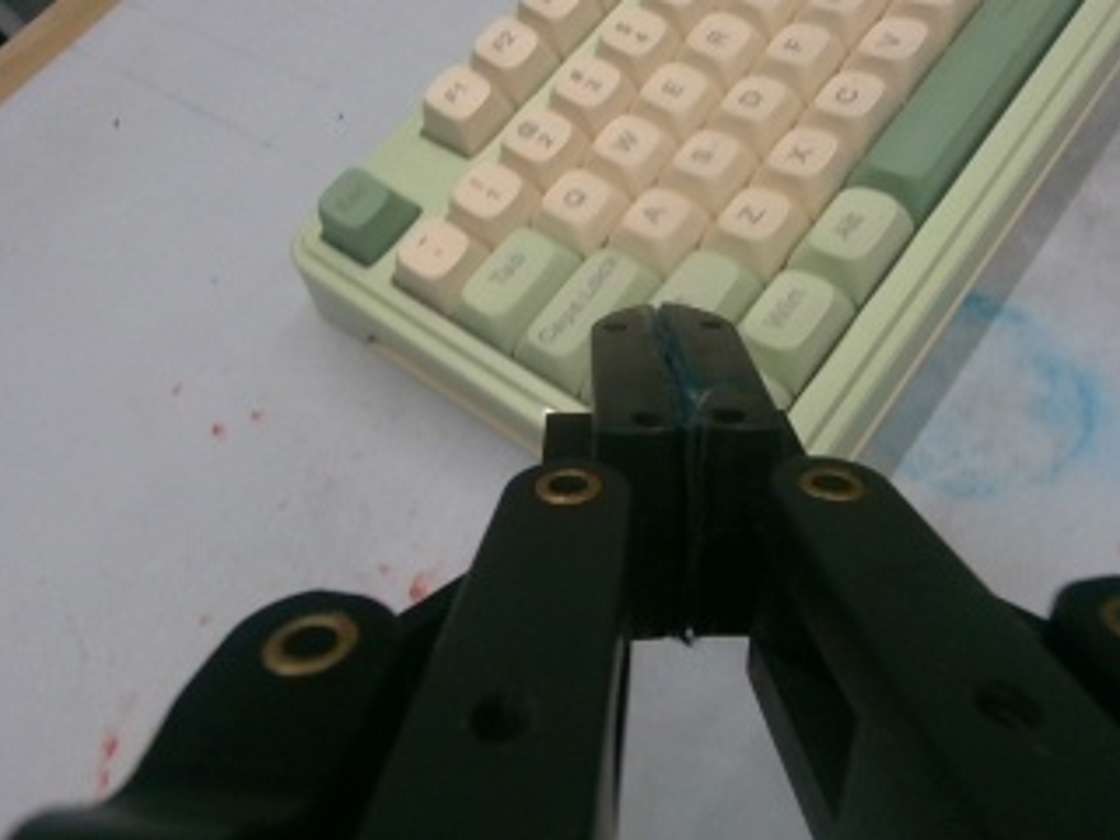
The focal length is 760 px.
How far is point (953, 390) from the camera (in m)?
0.163
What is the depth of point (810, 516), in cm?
7.4
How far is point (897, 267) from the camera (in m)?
0.154
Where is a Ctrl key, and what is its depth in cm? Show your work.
Position in the image: (365, 215)
Opposite edges: (340, 250), (384, 183)
Size in pixels = √((384 - 340)² + (250 - 183)²) = 80 px
Real size ≈ 1.9 cm
Distance from the camera = focal length × real size / size in pixels = 760 × 1.9 / 80 = 18.1 cm
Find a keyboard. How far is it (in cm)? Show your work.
Position in the image: (768, 162)
Opposite edges: (302, 227), (1009, 227)
Size in pixels = 1009 - 302 = 707 px
Real size ≈ 16.7 cm
Distance from the camera = focal length × real size / size in pixels = 760 × 16.7 / 707 = 18.0 cm
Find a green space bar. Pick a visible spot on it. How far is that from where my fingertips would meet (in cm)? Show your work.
Where the fingertips would meet: pixel (650, 388), depth ≈ 10.8 cm
Green space bar: pixel (922, 148), depth ≈ 15.8 cm
Forward = object depth - fingertip depth = 15.8 - 10.8 = 5.0 cm
Right of the fingertips ≈ 5.9 cm
Down from the fingertips ≈ -5.2 cm
Total distance = √(forward² + right² + down²) = √(5.0² + 5.9² + (-5.2)²) = 9.3 cm
